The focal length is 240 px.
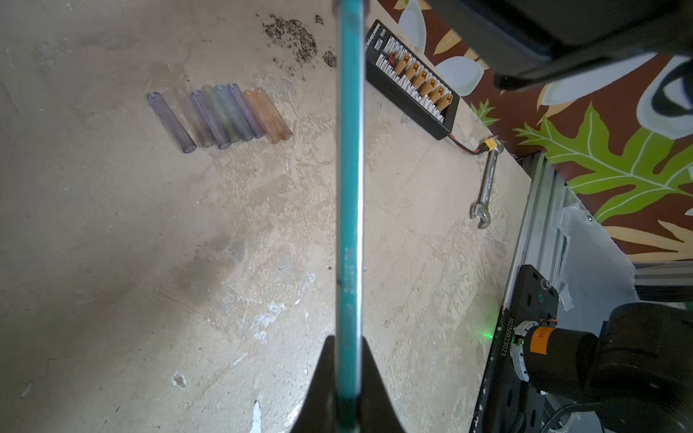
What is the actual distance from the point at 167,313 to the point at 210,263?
0.038 metres

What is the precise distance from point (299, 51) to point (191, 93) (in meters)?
0.119

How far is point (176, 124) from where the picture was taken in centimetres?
19.0

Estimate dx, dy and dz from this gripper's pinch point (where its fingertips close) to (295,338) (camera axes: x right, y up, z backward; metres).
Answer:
(-0.039, -0.041, -0.097)

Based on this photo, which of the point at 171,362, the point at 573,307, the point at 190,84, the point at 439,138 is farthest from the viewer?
the point at 573,307

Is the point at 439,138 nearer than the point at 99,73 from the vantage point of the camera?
No

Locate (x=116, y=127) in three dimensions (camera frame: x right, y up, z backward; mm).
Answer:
(-164, 58, -174)

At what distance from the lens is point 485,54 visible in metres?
0.087

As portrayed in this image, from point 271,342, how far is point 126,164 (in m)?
0.159

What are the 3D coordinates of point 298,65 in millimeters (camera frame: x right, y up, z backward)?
(-48, 145, -252)

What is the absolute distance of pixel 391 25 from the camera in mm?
334

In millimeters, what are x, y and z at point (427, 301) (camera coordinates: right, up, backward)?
(86, -85, -253)

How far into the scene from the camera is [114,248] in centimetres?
15.9

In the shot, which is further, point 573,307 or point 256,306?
point 573,307

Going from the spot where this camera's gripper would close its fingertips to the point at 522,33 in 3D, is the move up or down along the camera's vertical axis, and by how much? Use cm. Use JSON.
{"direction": "up", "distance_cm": 10.2}

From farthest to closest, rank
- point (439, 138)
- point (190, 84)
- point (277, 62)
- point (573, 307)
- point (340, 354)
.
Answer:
1. point (573, 307)
2. point (439, 138)
3. point (277, 62)
4. point (190, 84)
5. point (340, 354)

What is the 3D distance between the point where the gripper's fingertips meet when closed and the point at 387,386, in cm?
15.6

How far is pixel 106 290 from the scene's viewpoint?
0.500 ft

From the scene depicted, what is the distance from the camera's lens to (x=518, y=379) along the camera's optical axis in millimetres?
268

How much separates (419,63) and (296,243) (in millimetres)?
257

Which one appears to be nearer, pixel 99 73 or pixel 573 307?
pixel 99 73

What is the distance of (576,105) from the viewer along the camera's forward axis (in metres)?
0.346

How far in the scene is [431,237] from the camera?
0.901ft

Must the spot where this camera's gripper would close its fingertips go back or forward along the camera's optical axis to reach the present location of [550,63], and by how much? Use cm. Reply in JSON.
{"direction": "back", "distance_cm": 1.7}

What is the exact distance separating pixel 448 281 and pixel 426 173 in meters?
0.121

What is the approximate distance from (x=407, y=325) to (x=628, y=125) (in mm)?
399

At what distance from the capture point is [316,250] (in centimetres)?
21.5
